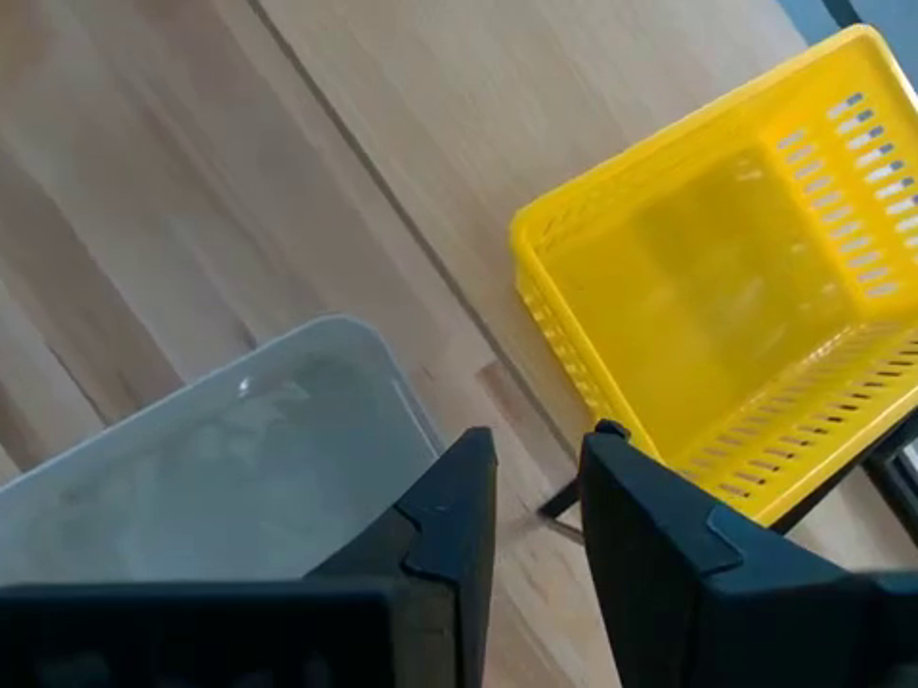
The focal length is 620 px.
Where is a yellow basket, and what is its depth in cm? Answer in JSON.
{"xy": [769, 276], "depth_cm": 25.2}
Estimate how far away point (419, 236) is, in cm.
22.8
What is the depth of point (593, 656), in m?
0.369
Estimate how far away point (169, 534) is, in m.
0.324
